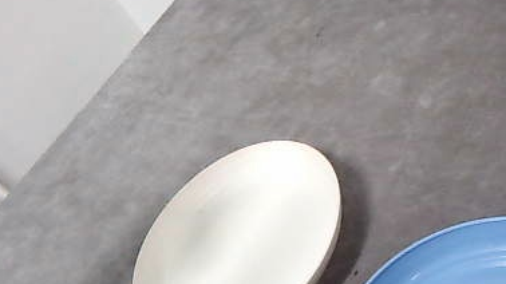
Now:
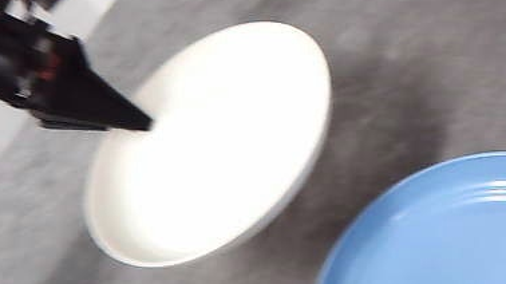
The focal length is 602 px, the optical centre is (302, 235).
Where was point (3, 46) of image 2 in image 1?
moved
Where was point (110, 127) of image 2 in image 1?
moved
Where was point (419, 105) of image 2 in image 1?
[449, 157]
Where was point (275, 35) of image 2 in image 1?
moved
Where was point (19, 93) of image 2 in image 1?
moved
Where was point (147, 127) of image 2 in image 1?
moved
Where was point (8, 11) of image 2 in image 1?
moved
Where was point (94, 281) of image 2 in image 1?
out of view
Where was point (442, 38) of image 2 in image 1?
[477, 90]
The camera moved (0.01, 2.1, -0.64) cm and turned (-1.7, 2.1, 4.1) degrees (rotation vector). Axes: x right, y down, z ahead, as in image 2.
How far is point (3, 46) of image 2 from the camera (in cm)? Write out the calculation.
In image 1: it moved, so can't triangulate
Estimated depth: about 37.0 cm
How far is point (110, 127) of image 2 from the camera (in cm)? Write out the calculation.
In image 1: it moved, so can't triangulate
Estimated depth: about 44.2 cm
